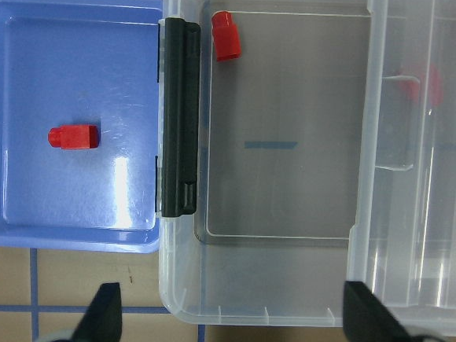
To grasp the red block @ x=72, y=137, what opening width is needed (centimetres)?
3.0 centimetres
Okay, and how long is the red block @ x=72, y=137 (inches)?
2.5 inches
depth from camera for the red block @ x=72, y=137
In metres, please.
0.468 metres
